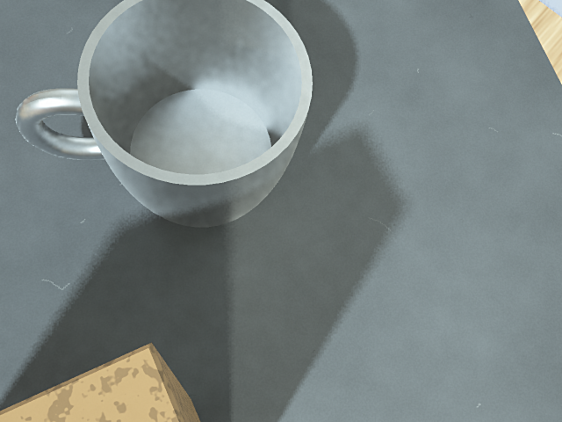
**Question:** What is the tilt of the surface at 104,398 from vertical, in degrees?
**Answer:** 90

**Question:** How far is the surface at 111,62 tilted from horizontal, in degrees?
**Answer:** 88

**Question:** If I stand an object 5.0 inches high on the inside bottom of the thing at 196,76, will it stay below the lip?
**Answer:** no

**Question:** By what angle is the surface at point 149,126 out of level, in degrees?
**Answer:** 0

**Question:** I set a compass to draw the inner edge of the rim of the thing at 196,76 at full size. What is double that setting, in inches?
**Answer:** 3.1

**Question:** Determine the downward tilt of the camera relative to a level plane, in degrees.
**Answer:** 70

